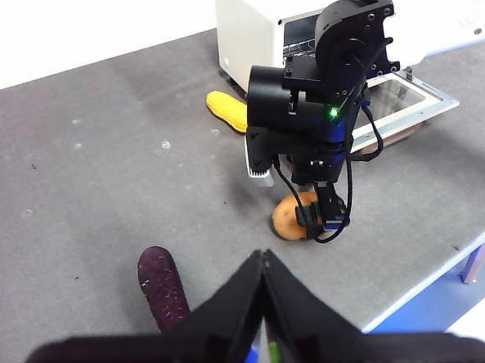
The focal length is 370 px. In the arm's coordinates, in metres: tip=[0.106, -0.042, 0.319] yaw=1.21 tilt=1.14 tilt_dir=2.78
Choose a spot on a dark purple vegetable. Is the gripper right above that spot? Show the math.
Dark purple vegetable: at (161, 286)
Going straight down, the gripper lands: below the picture
Gap right in the picture ≈ -0.115 m
Gap up in the picture ≈ 0.152 m
Picture right, in the arm's axes = (cos(yaw), sin(yaw)) = (cos(1.21), sin(1.21)) = (0.353, 0.936)
Picture up, in the arm's axes = (-sin(yaw), cos(yaw)) = (-0.936, 0.353)
Move = gap right × picture right + gap up × picture up = -0.115 × (0.353, 0.936) + 0.152 × (-0.936, 0.353) = (-0.183, -0.054) m
New position = tip + move = (0.106, -0.042) + (-0.183, -0.054) = (-0.077, -0.096) m
Distance to move = √((-0.183)² + (-0.054)²) = 0.191 m
Lined up (within 0.02 m)? 0.191 ≥ 0.02, so no
